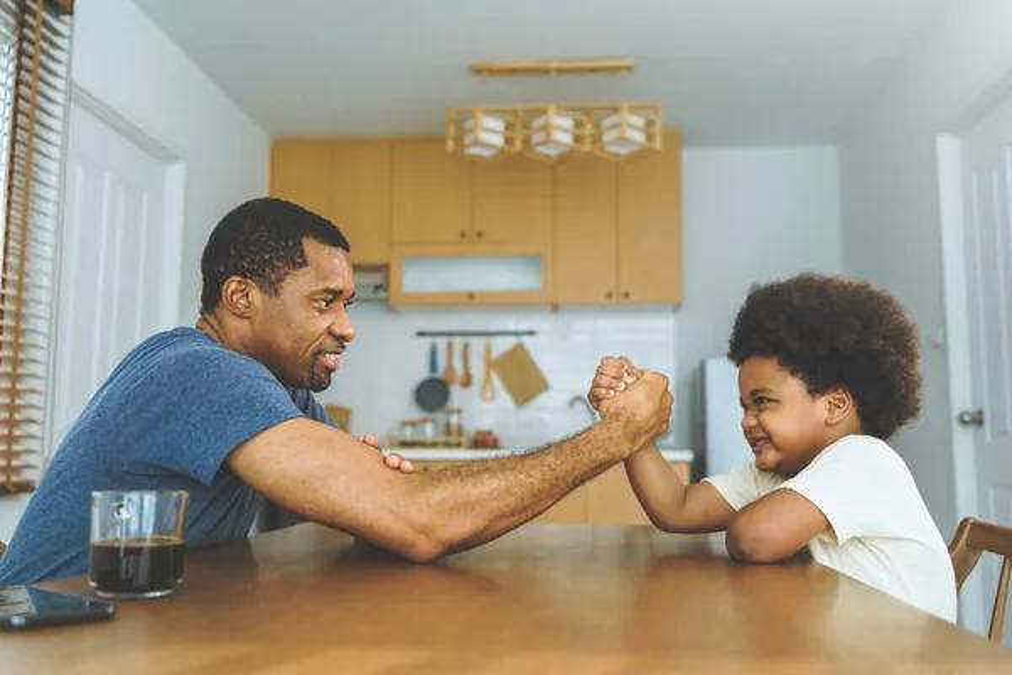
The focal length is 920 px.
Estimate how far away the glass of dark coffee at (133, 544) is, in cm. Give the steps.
Edge pixels: (138, 490), (138, 598)
True span ≈ 9.6 cm
Span in pixels = 598 − 490 = 108 px
Depth = focal length × true span / span in pixels = 920 × 9.6 / 108 = 81.8 cm
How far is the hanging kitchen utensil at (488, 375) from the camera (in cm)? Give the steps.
Edge pixels: (490, 343), (486, 402)
True span ≈ 30.3 cm
Span in pixels = √((490 − 486)² + (402 − 343)²) = 59 px
Depth = focal length × true span / span in pixels = 920 × 30.3 / 59 = 472.5 cm
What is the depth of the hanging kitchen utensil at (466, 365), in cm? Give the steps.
Edge pixels: (468, 342), (465, 388)
True span ≈ 23.8 cm
Span in pixels = √((468 − 465)² + (388 − 342)²) = 46 px
Depth = focal length × true span / span in pixels = 920 × 23.8 / 46 = 476.0 cm
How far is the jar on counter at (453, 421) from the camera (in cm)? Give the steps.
Edge pixels: (453, 407), (454, 440)
True span ≈ 16.5 cm
Span in pixels = √((454 − 453)² + (440 − 407)²) = 33 px
Depth = focal length × true span / span in pixels = 920 × 16.5 / 33 = 460.0 cm
